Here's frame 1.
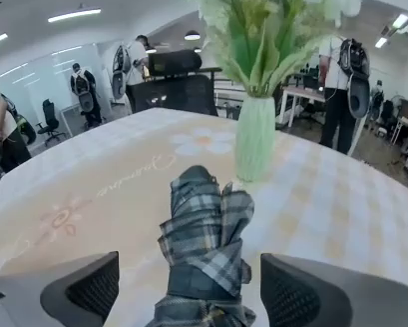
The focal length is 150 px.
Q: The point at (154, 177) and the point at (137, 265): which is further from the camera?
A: the point at (154, 177)
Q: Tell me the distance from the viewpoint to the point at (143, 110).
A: approximately 81.0 centimeters
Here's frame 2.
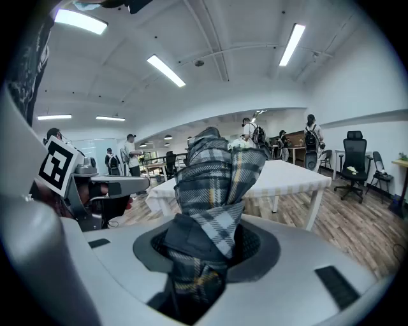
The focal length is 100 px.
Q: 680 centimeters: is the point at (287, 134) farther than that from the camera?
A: no
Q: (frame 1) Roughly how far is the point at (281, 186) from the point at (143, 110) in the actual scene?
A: approximately 81.9 centimeters
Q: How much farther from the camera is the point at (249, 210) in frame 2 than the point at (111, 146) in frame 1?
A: 119.3 centimeters
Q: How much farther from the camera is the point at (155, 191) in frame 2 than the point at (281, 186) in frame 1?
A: 45.5 centimeters
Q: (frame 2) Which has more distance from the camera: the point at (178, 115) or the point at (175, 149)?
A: the point at (175, 149)
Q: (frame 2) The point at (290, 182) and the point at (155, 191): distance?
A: approximately 92.3 centimeters
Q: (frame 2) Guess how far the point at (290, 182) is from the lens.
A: approximately 45.4 centimeters
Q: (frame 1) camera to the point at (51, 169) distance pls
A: approximately 30.6 centimeters
